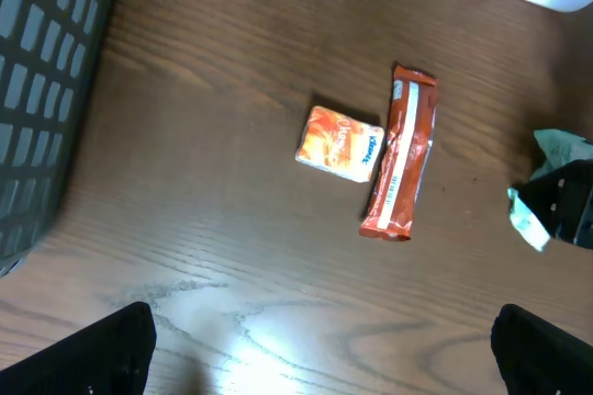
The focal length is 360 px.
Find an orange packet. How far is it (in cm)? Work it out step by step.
Position in the image: (340, 143)
Endpoints: (303, 131), (378, 157)
Size in pixels = √((378 - 303)² + (157 - 131)²) = 79 px
Physical size ≈ 7.5 cm
Depth = focal length × physical size / size in pixels = 360 × 7.5 / 79 = 34.2 cm
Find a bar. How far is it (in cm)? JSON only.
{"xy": [402, 155], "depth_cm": 34.6}
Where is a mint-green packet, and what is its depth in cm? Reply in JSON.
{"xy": [555, 148], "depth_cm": 37.7}
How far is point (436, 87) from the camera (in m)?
0.362
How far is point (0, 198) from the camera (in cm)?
23.4
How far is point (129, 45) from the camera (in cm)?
33.2
